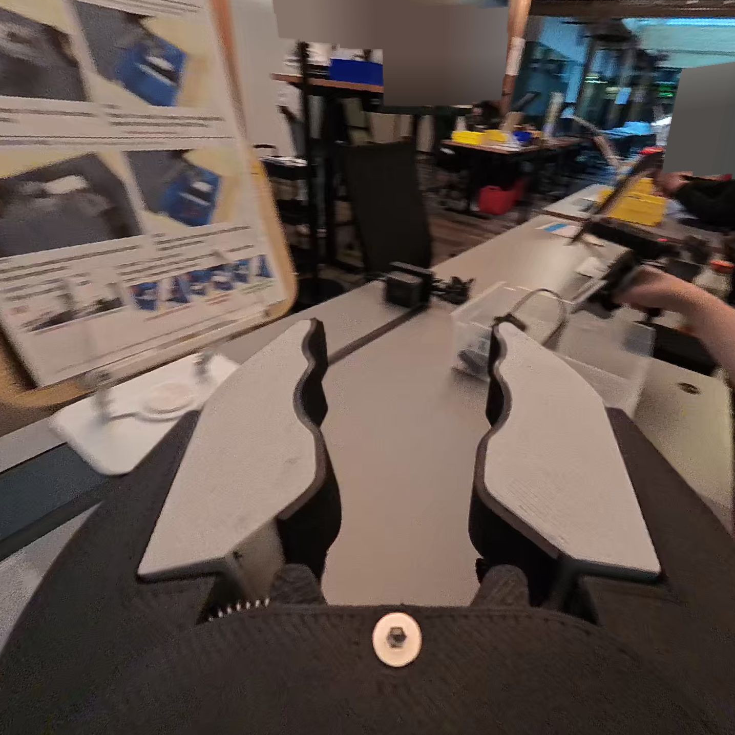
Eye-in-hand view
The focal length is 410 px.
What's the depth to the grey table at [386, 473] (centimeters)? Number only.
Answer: 50.9
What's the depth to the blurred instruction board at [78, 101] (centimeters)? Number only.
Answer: 39.1
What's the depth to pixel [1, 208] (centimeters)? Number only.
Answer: 36.6
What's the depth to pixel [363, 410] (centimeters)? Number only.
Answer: 60.6
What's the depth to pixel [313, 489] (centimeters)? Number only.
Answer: 7.5
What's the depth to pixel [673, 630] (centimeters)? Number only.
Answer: 5.1
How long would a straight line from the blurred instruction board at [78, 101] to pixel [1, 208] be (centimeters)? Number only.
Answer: 11.8
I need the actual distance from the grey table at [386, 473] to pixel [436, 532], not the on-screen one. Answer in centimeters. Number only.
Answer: 9.6
